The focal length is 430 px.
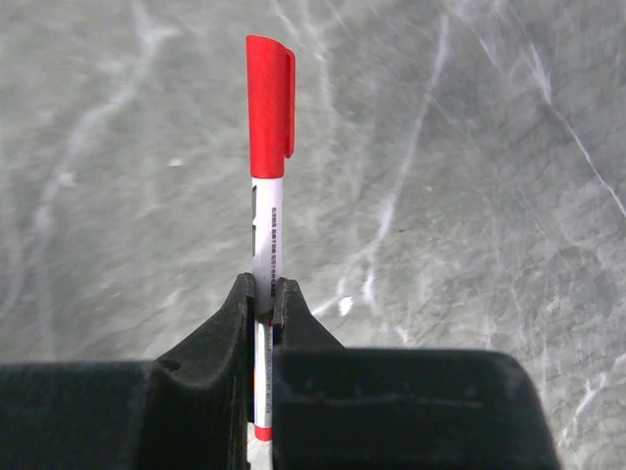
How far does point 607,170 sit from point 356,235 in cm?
13.3

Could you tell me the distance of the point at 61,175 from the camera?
26.7 centimetres

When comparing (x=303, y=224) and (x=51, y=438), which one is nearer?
(x=51, y=438)

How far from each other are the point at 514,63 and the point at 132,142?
0.222 meters

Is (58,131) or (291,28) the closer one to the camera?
(291,28)

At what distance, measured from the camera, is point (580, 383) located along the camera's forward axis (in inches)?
9.33

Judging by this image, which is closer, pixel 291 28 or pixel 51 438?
pixel 51 438

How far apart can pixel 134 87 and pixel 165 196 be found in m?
0.069

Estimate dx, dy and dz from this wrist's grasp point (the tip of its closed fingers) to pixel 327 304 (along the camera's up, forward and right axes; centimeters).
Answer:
(-2.3, 10.2, 2.2)

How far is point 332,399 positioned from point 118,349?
0.279 m

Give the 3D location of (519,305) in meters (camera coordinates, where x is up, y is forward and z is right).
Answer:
(-0.038, 0.237, 0.113)

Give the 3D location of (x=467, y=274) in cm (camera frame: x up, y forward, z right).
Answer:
(-2.2, 23.9, 8.5)

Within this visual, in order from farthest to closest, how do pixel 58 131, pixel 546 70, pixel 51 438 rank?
pixel 58 131, pixel 546 70, pixel 51 438

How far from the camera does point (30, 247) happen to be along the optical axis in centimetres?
27.5

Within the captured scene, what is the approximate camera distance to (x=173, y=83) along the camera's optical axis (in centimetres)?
25.1

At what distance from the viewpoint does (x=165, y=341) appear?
0.877 feet

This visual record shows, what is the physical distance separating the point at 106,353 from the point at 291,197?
0.163 m

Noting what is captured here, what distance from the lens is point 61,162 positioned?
0.266 metres

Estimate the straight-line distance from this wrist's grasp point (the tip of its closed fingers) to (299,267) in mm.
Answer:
103

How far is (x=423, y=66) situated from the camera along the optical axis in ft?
0.760

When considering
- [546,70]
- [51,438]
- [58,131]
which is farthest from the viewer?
[58,131]

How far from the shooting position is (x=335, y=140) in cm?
24.2

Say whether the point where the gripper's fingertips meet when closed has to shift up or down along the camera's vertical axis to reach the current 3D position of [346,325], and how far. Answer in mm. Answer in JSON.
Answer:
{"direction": "down", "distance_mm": 35}

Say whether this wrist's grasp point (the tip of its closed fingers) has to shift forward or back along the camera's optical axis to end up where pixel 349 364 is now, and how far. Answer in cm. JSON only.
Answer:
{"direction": "back", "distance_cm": 11.3}

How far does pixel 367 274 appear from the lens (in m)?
0.246

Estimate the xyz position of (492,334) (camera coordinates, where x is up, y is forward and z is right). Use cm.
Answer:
(-5.5, 24.0, 9.9)

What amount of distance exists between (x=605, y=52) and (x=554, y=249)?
0.102 meters
